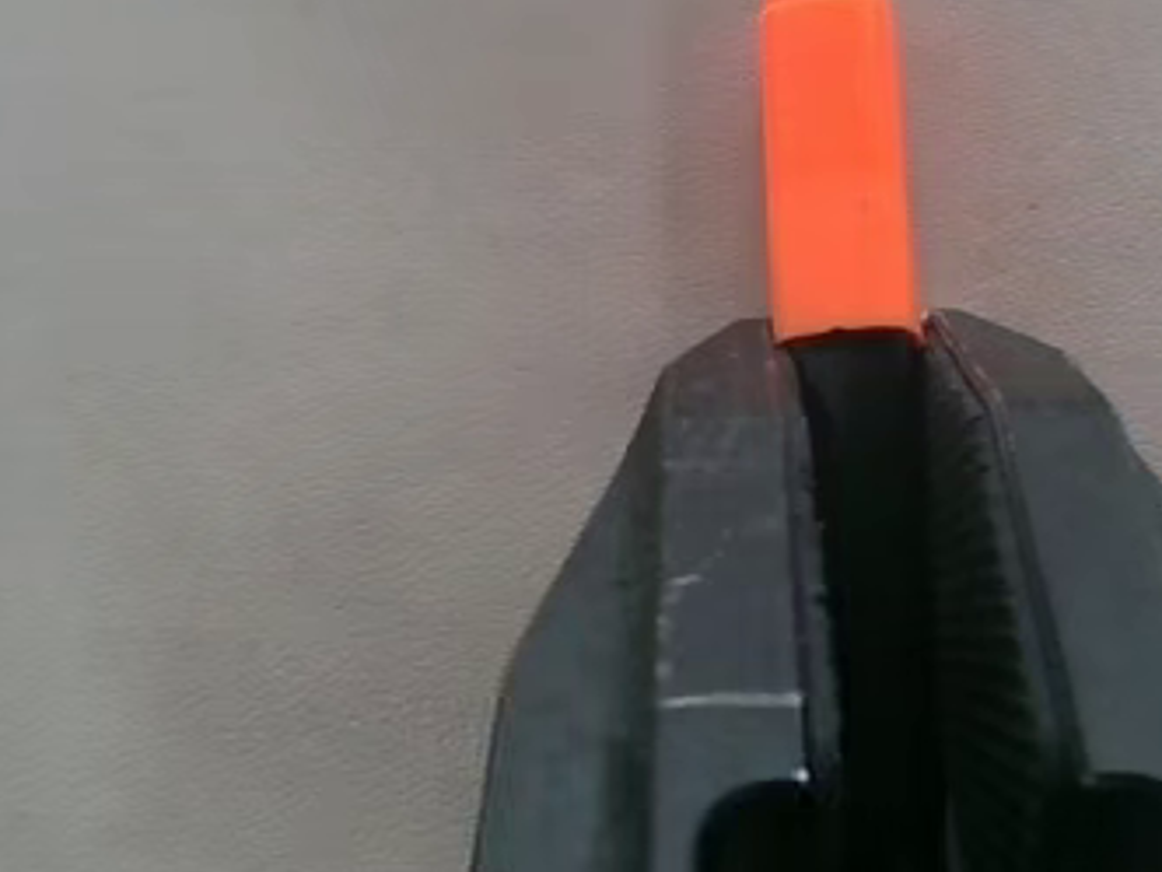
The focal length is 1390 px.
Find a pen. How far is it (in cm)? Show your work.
Location: (841, 183)
Endpoints: (762, 137), (906, 127)
Size in pixels = √((906 − 762)² + (137 − 127)²) = 144 px
Physical size ≈ 1.0 cm
Depth = focal length × physical size / size in pixels = 1390 × 1.0 / 144 = 9.7 cm
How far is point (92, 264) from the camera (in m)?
0.116
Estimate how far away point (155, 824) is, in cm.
9.8
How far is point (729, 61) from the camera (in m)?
0.113
